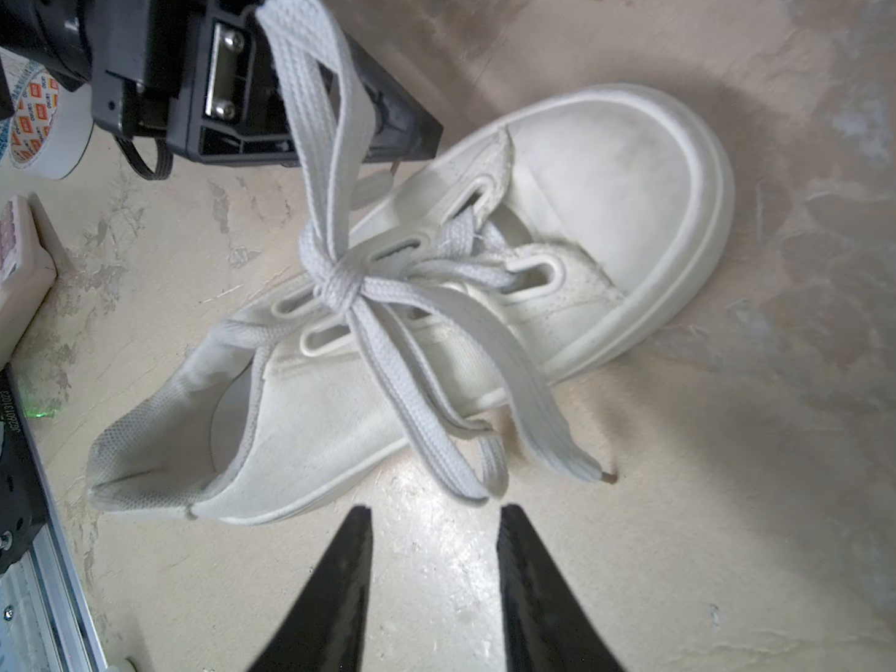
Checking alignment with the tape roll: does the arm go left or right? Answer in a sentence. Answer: Aligning the TCP with the tape roll requires a shift to the left.
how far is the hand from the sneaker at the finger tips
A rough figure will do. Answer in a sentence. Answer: The sneaker is located 75 millimetres from the end effector's fingertips.
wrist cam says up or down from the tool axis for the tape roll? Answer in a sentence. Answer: To aim directly at the tape roll, the end effector must shift, in its own camera frame, up.
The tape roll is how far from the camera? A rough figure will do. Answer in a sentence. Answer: The tape roll lies at roughly 343 millimetres from the camera.
